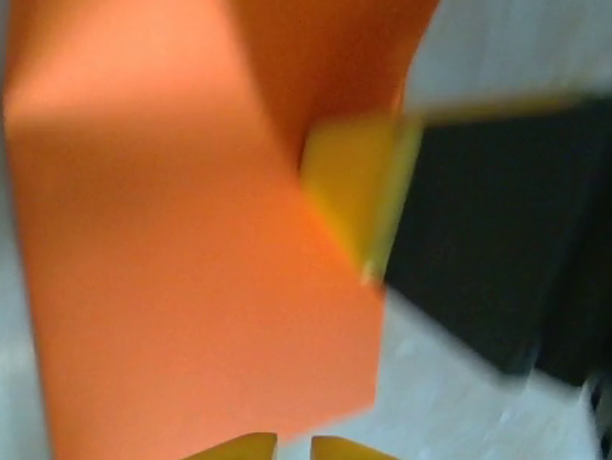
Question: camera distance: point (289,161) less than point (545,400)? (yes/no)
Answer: yes

